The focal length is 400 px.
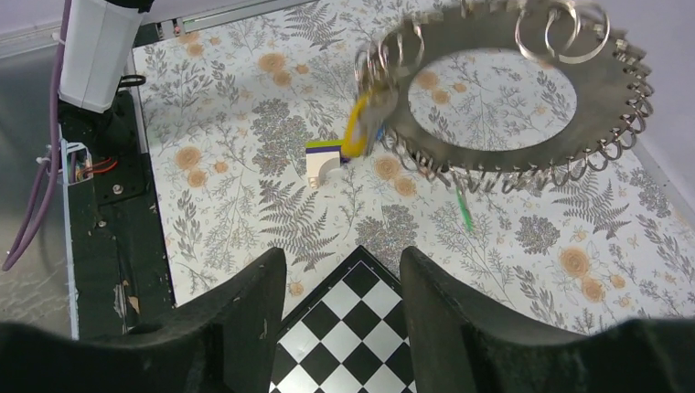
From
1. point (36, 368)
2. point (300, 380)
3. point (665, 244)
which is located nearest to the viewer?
point (36, 368)

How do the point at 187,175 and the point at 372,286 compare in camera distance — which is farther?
the point at 187,175

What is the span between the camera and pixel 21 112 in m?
0.642

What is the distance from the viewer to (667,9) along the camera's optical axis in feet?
1.739

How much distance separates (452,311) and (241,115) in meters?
0.606

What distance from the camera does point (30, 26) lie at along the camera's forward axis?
2.337 ft

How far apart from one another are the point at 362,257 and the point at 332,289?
57 mm

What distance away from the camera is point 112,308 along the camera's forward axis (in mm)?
505

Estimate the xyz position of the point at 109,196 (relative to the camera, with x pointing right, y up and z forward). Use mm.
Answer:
(-347, -1, 570)

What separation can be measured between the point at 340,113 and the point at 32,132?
0.494 metres

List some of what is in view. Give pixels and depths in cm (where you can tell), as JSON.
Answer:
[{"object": "green key", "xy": [463, 207], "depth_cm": 56.7}, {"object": "ring", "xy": [593, 111]}, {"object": "yellow key", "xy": [354, 126]}]

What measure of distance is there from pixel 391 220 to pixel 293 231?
5.49 inches

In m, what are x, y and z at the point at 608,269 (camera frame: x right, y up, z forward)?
(0.353, -0.098, 0.529)

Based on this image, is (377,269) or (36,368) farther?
(377,269)

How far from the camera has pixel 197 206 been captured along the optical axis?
57.0 cm

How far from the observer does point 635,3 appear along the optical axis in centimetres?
56.7

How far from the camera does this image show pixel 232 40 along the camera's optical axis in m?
0.707

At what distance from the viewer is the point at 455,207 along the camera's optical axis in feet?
1.864
